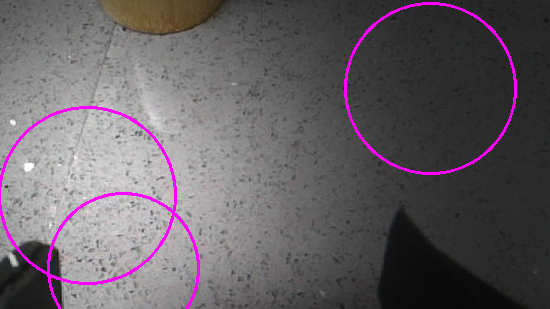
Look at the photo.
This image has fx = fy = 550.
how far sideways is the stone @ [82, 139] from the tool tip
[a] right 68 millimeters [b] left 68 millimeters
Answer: [b] left 68 millimeters
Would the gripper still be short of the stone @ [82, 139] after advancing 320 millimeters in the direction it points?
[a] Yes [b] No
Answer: [b] No
